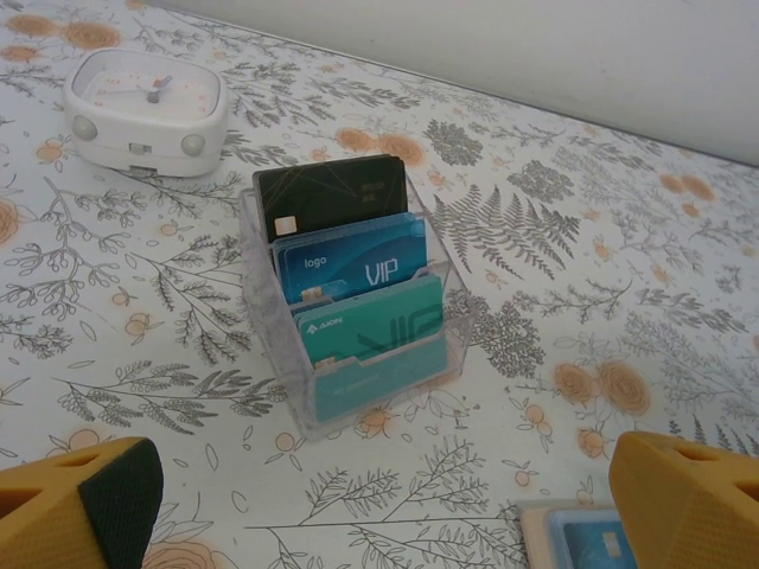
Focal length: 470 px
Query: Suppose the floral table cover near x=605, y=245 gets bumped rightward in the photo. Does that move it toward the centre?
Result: no
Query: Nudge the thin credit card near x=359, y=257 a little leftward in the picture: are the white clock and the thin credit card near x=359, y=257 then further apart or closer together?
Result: closer together
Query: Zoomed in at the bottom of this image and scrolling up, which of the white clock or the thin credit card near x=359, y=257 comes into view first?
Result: the thin credit card
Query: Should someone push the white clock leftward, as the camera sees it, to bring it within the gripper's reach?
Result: no
